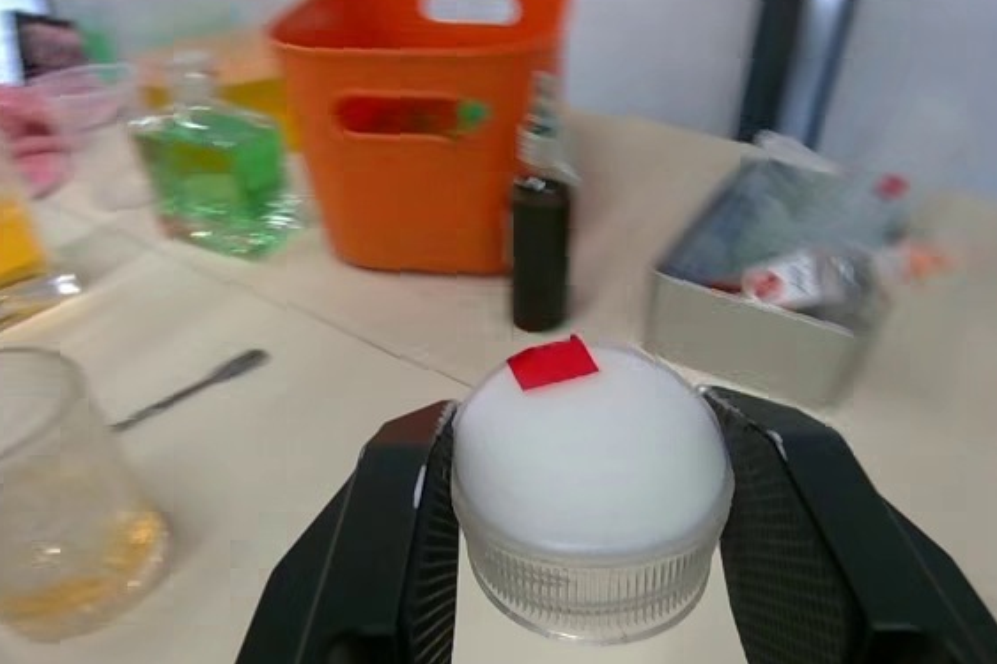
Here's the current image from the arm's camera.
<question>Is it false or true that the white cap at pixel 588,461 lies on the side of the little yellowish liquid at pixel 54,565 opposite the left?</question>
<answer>True</answer>
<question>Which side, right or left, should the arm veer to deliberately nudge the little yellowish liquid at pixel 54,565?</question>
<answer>Left</answer>
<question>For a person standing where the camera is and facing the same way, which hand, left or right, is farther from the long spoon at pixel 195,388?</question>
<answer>Right</answer>
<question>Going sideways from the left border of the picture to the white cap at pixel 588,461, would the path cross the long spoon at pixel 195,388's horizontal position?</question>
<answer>Yes</answer>
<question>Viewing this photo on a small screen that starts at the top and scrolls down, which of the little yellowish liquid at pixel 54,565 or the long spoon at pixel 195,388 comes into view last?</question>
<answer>The little yellowish liquid</answer>
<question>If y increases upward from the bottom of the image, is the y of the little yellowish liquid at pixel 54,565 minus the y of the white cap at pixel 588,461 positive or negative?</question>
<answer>Negative</answer>
